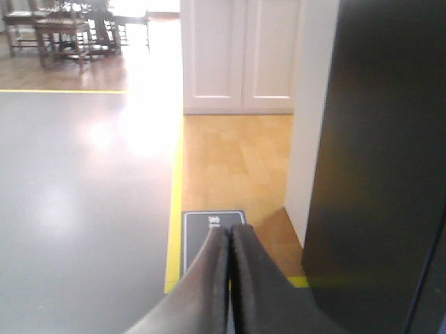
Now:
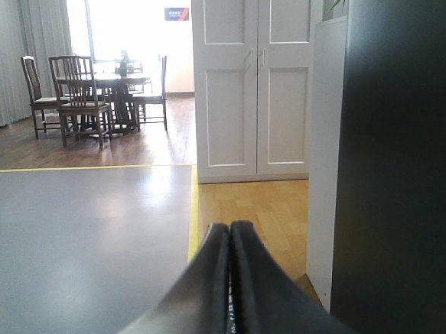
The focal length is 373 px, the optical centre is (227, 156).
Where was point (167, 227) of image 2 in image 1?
[152, 157]
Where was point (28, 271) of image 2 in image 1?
[14, 195]
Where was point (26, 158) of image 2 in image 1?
[2, 78]
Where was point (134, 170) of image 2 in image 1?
[116, 96]
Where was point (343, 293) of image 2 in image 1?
[317, 227]
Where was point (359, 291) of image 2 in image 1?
[332, 227]
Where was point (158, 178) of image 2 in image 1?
[142, 106]
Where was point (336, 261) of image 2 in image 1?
[313, 198]
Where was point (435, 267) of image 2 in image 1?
[406, 215]
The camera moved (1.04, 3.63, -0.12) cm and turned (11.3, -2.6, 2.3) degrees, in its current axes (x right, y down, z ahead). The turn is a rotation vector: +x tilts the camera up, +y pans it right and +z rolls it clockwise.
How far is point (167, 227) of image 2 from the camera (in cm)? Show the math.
Same point in image 1: (152, 157)
Lens distortion: small
Corrected for the turn = (152, 157) rotated by (-11.3, 2.6, -2.3) degrees = (170, 234)
Shift in y = 234 - 227 = 7 px, too small to triangulate
Depth by eye ≈ 206.9 cm
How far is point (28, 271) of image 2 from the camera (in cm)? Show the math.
Same point in image 1: (14, 195)
Lens distortion: small
Corrected for the turn = (14, 195) rotated by (-11.3, 2.6, -2.3) degrees = (31, 279)
Shift in y = 279 - 271 = 8 px, too small to triangulate
Depth by eye ≈ 174.3 cm
